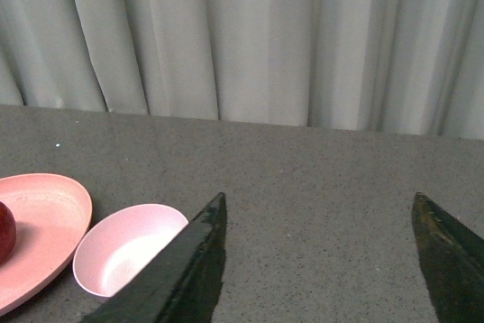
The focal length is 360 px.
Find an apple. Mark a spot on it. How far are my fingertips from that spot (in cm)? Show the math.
Where the fingertips would meet: at (311, 201), depth ~ 10.0 cm
Apple: at (5, 226), depth ~ 41.5 cm
Forward = object depth - fingertip depth = 41.5 - 10.0 = 31.5 cm
Right of the fingertips ~ -33.2 cm
Down from the fingertips ~ 10.1 cm
Distance = sqrt(forward**2 + right**2 + down**2) = sqrt(31.5**2 + (-33.2)**2 + 10.1**2) = 46.9 cm
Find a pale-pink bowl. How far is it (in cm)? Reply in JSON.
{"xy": [127, 238], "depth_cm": 43.7}
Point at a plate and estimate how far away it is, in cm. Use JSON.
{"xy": [50, 204], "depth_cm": 50.5}
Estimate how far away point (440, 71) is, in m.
0.624
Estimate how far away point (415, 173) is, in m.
0.575
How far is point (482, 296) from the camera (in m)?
0.069
